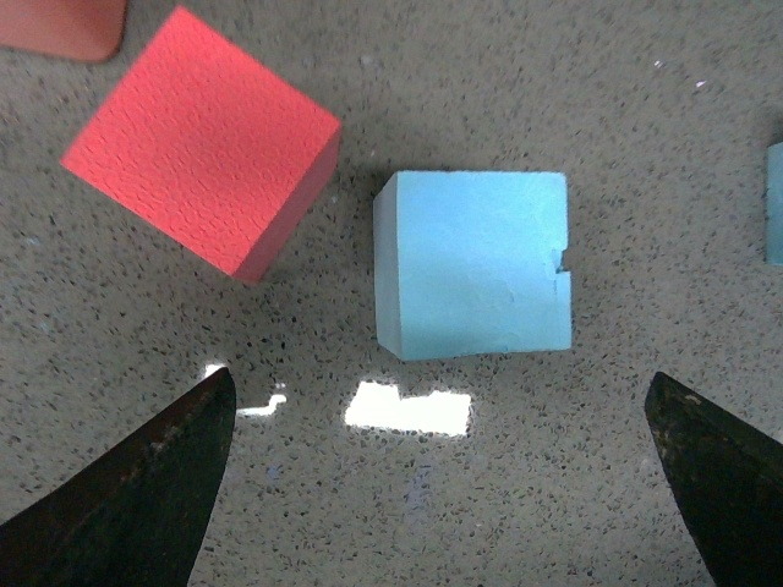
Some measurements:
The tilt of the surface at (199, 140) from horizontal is 2 degrees.
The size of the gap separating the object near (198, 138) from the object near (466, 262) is 0.02 meters.
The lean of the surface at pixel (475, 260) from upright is 89 degrees.
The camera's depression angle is 80 degrees.
